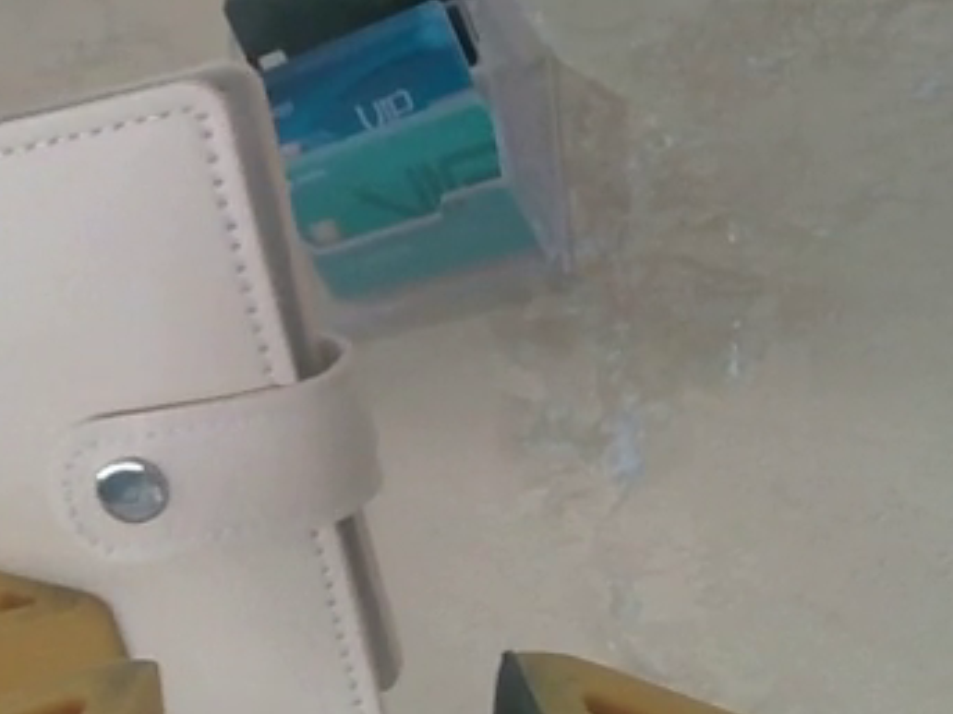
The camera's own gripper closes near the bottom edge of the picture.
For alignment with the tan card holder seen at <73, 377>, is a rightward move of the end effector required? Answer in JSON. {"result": false}
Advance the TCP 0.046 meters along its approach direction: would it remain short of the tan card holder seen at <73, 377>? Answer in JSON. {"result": true}
